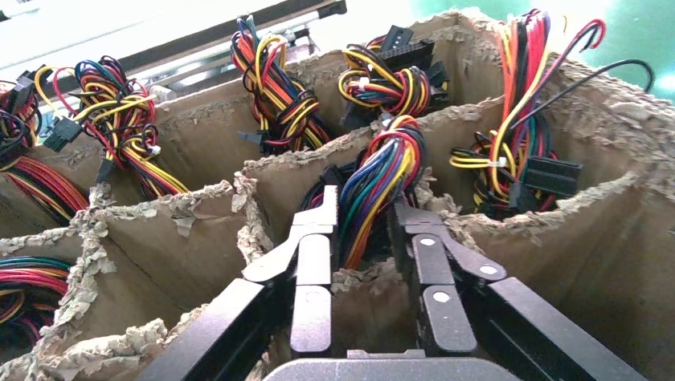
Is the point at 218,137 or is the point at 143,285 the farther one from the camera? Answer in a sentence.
The point at 218,137 is deeper.

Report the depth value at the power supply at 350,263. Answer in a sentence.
It's 15.2 centimetres away.

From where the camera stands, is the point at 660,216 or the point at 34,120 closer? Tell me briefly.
The point at 660,216.

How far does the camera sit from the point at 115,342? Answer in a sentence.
I'd say 14.7 centimetres.

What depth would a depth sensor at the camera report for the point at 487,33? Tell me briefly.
Roughly 24.0 centimetres from the viewpoint.

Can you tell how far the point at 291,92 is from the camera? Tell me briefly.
Approximately 24.4 centimetres.

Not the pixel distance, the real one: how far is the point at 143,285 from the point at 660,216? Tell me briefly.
Close to 28.3 centimetres.

